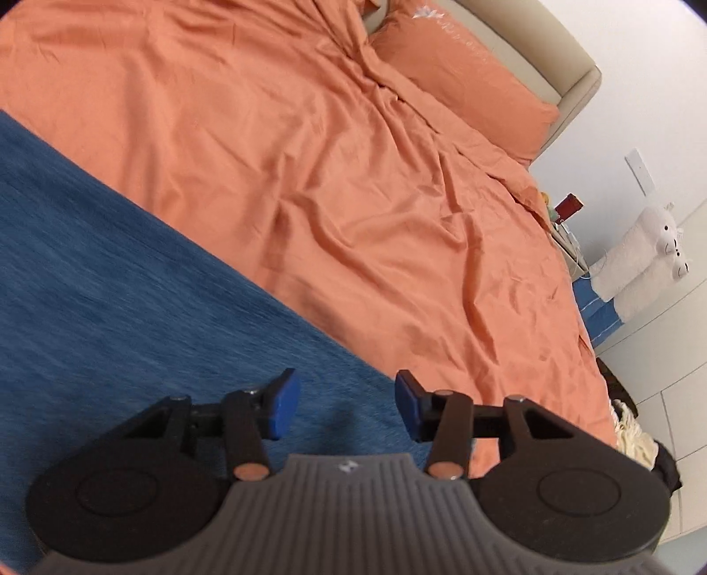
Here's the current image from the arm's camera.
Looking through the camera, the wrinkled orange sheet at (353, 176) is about 301 mm away.
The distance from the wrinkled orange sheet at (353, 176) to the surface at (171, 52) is 302 mm.
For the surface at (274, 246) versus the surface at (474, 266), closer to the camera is the surface at (274, 246).
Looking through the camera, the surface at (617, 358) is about 1424 mm away.
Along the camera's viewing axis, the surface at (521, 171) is 718 mm out.
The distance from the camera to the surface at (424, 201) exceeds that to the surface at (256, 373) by 178 mm.
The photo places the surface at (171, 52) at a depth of 285 mm.
